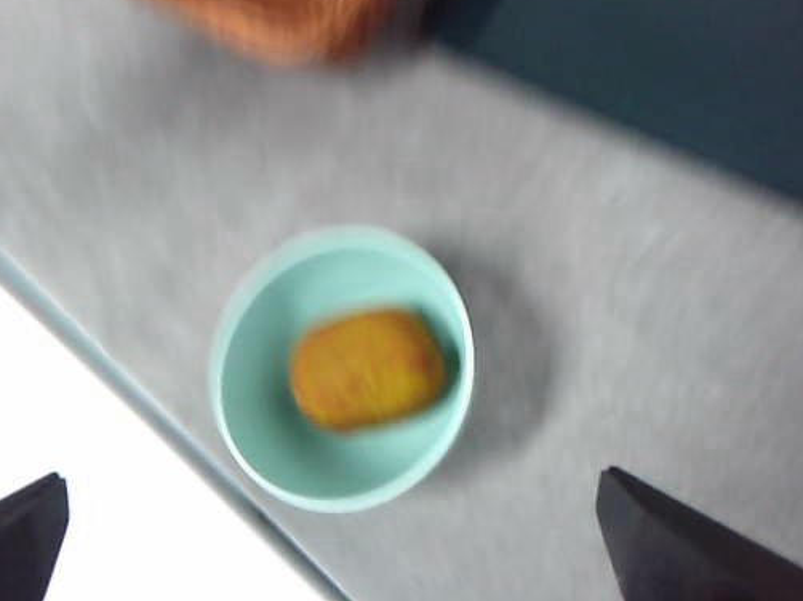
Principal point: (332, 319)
Please determine the vector pointing from the gripper's fingertips to the yellow-brown fruit, with components in metres along the camera axes (x forward, y left, z up).
=> [0.183, -0.014, 0.009]
